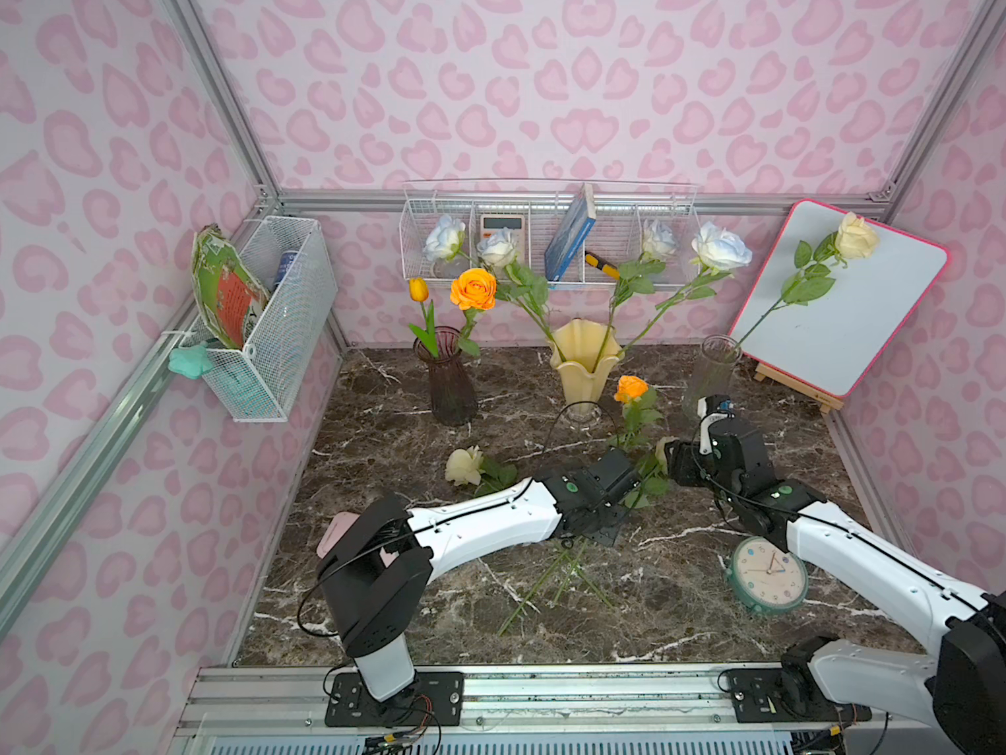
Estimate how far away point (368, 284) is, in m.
1.14
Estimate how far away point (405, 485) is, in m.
0.99
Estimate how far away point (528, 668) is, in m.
0.78
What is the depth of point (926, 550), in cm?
92.5
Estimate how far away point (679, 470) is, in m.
0.76
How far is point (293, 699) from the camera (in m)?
0.77
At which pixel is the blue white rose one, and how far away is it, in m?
(444, 241), 0.805 m
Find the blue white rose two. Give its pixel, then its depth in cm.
(658, 241), 83.8 cm
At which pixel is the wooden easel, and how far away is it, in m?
(824, 401), 1.081 m
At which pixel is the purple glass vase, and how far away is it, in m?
(453, 395), 1.060 m
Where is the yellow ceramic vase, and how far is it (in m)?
(582, 350), 0.997 m
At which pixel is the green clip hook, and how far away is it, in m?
(192, 362), 0.635 m
